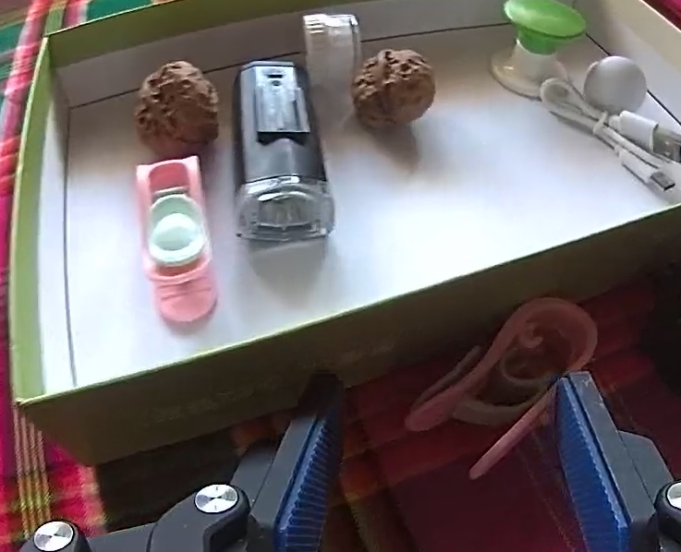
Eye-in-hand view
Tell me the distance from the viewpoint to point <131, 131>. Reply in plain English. The distance from the camera to point <131, 131> is 193 millimetres.
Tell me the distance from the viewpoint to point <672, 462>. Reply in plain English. The distance from the camera to point <672, 462> is 122 millimetres.
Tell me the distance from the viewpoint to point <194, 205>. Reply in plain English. The distance from the camera to point <194, 205> is 143 millimetres.
